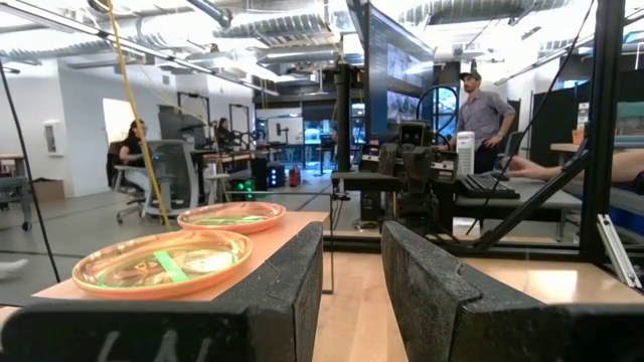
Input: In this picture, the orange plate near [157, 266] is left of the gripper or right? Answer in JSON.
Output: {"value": "left"}
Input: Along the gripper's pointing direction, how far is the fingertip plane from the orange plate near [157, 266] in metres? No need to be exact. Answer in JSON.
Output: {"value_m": 0.18}
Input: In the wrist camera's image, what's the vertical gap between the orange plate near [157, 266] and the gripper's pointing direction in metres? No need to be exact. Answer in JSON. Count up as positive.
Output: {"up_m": -0.14}
